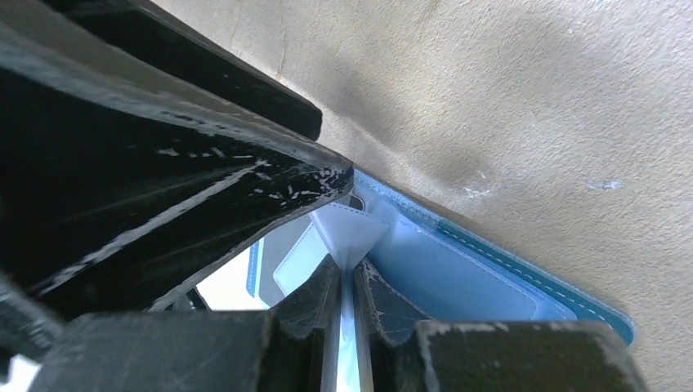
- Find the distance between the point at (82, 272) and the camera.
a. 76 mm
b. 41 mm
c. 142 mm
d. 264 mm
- a
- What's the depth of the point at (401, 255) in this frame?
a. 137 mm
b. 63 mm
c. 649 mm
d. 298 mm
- a
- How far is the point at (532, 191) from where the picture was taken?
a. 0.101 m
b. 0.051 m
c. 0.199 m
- a
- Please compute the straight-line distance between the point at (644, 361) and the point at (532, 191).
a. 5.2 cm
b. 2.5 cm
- a
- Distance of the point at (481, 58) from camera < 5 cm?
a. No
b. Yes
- a
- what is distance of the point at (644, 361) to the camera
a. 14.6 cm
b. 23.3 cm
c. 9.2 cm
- c
